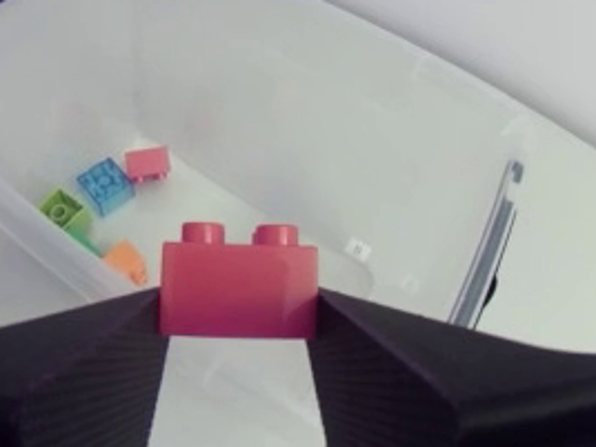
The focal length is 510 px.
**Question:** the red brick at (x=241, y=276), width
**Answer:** It's about 1.8 centimetres across.

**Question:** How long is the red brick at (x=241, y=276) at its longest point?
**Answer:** Somewhere around 3.0 centimetres.

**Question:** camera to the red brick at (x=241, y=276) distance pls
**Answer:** The depth is 9.5 centimetres.

